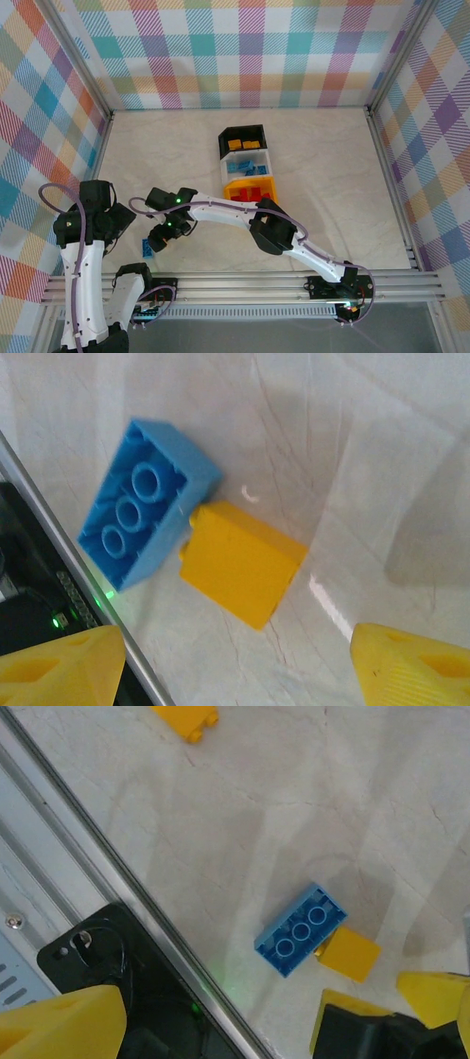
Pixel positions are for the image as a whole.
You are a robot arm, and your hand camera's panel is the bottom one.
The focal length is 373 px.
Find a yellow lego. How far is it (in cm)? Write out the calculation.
Location: (349, 953)
Edges: (326, 941), (373, 967)
Apparent size = sqrt((373 - 326)^2 + (967 - 941)^2) = 54 px
True size: about 4.1 cm
Depth = focal length * true size / apparent size = 373 * 4.1 / 54 = 28.3 cm
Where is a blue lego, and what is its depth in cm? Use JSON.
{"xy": [302, 929], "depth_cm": 26.3}
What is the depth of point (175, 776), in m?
0.262
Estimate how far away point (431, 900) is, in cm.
29.4
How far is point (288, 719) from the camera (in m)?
0.267
